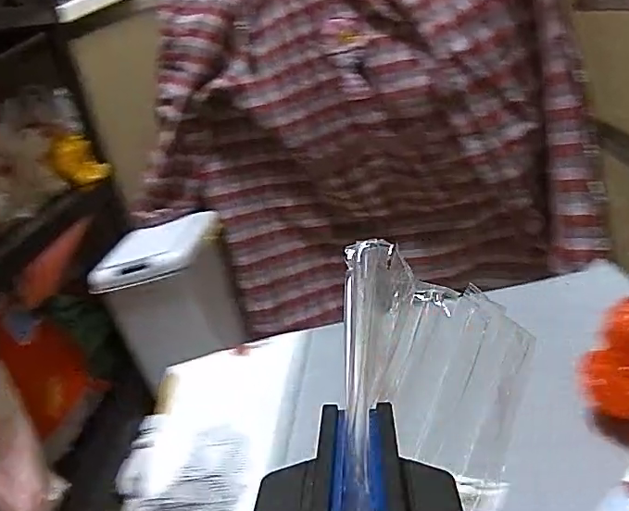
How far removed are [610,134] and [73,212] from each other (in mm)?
849

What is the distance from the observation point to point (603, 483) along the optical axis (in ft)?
1.067

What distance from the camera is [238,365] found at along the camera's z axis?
23.18 inches

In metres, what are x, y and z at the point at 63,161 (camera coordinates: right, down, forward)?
(-0.501, -0.190, 1.049)

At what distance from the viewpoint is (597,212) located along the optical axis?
670 millimetres

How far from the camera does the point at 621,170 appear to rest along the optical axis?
582 mm

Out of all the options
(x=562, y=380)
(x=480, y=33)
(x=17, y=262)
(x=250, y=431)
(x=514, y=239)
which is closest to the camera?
(x=562, y=380)

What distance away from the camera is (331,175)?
1.042 metres

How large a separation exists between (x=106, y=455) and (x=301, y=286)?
50.6 cm

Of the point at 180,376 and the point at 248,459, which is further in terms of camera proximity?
the point at 180,376

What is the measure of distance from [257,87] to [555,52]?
1.783 ft

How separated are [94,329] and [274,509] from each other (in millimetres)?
1153

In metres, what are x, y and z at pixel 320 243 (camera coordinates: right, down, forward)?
(0.011, -0.025, 1.140)

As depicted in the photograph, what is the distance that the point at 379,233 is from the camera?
109.9cm

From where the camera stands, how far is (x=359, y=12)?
0.889 metres

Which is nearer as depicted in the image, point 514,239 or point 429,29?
point 429,29

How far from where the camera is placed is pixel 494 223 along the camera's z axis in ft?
3.052

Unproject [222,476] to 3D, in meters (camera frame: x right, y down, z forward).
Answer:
(-0.077, 0.179, 0.437)

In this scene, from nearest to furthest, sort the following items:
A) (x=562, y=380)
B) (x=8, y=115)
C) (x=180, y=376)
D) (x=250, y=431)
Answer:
(x=562, y=380) < (x=250, y=431) < (x=180, y=376) < (x=8, y=115)

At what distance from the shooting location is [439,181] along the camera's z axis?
94.8 centimetres

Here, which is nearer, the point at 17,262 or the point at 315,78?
the point at 17,262

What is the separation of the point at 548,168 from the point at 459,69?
18.6cm

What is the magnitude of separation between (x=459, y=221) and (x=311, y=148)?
11.64 inches
